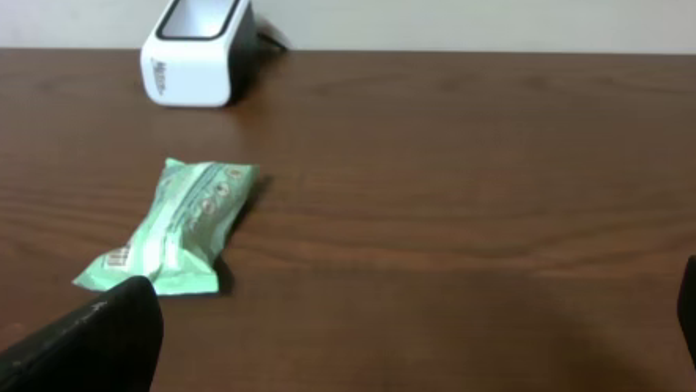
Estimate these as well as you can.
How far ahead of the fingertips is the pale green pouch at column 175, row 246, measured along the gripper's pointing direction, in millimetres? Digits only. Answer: 158
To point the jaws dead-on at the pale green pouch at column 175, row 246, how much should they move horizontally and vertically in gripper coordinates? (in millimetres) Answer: left: 130; down: 108
